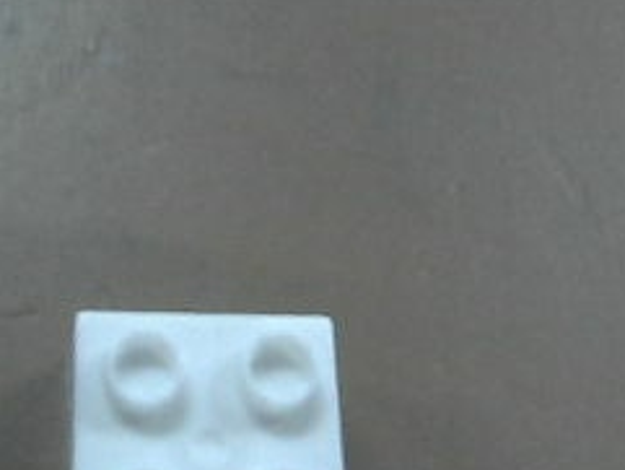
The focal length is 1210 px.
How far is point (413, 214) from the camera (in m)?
0.178
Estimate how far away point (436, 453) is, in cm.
16.4
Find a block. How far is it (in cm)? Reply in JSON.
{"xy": [211, 463], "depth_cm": 13.8}
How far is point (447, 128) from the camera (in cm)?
18.5
